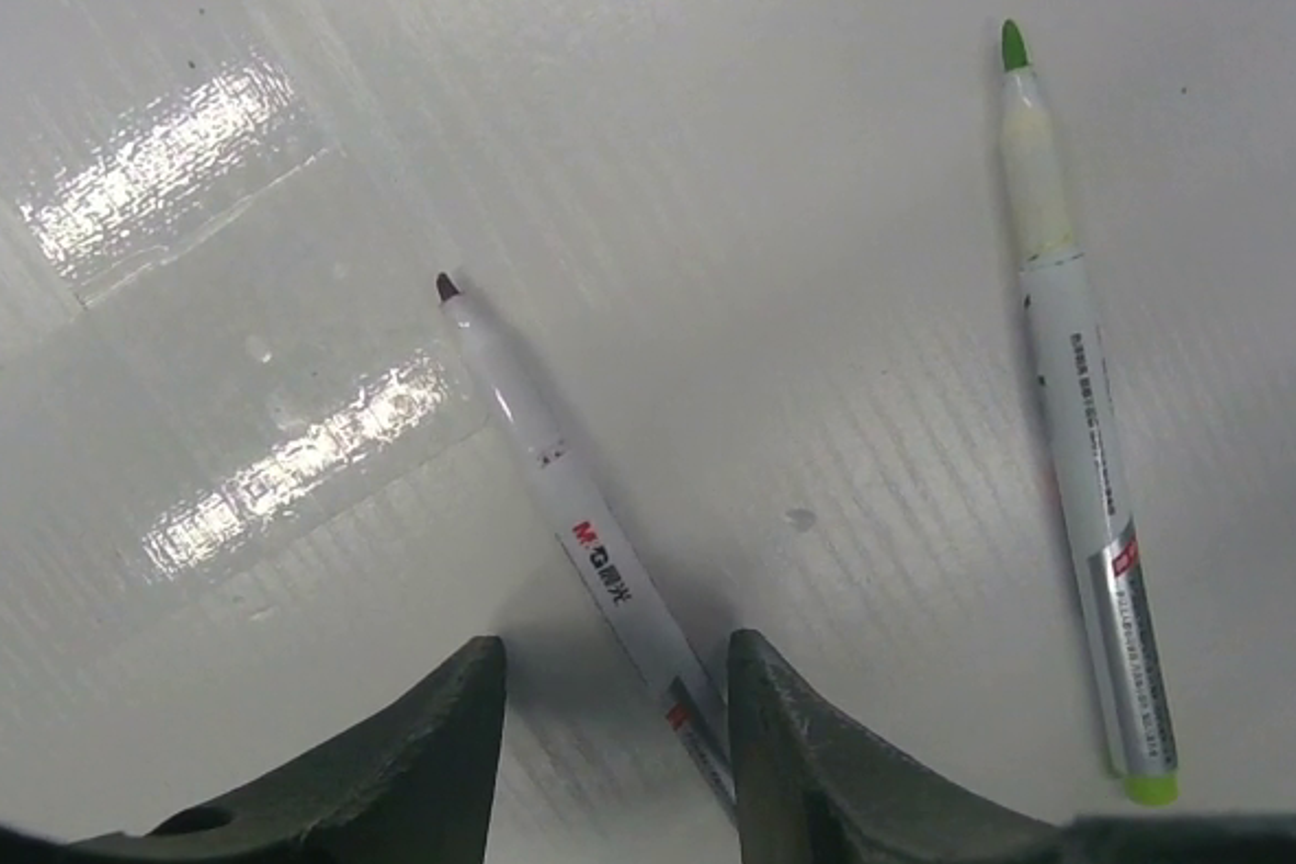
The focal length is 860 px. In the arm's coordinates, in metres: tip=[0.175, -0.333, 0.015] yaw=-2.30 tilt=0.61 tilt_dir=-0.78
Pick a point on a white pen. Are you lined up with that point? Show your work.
White pen: pixel (595, 542)
Spot straight below the gripper: (615, 648)
Offset right in the picture: about -0.003 m
Offset up in the picture: about 0.020 m
Picture right, in the arm's axes = (cos(yaw), sin(yaw)) = (cos(-2.30), sin(-2.30)) = (-0.666, -0.746)
Picture up, in the arm's axes = (-sin(yaw), cos(yaw)) = (0.746, -0.666)
Move = offset right * picture right + offset up * picture up = -0.003 * (-0.666, -0.746) + 0.020 * (0.746, -0.666) = (0.017, -0.011) m
Goal = tip + move = (0.175, -0.333) + (0.017, -0.011) = (0.192, -0.344) m
Distance to move = sqrt(0.017^2 + (-0.011)^2) = 0.02025 m
Lined up (within 0.02 m)? 0.02025 >= 0.02, so no
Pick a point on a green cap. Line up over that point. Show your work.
Green cap: pixel (1156, 792)
Spot straight below the gripper: (615, 648)
Offset right in the picture: about 0.097 m
Offset up in the picture: about -0.027 m
Picture right, in the arm's axes = (cos(yaw), sin(yaw)) = (cos(-2.30), sin(-2.30)) = (-0.666, -0.746)
Picture up, in the arm's axes = (-sin(yaw), cos(yaw)) = (0.746, -0.666)
Move = offset right * picture right + offset up * picture up = 0.097 * (-0.666, -0.746) + (-0.027) * (0.746, -0.666) = (-0.085, -0.054) m
Goal = tip + move = (0.175, -0.333) + (-0.085, -0.054) = (0.090, -0.387) m
Distance to move = sqrt((-0.085)^2 + (-0.054)^2) = 0.101 m
Already lined up (within 0.02 m)? 0.101 >= 0.02, so no
